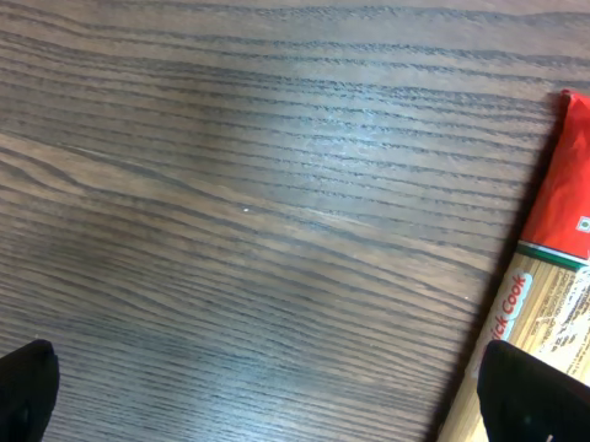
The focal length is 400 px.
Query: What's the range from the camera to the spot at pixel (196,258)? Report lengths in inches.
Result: 6.9 inches.
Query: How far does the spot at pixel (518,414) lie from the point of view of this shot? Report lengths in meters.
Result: 0.083 meters.
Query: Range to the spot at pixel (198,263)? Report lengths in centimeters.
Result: 17.6 centimeters.
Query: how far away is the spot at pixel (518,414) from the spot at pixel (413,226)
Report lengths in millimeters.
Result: 110 millimeters.
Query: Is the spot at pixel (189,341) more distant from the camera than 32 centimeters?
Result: No.
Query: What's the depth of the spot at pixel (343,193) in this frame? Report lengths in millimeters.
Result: 180 millimeters.
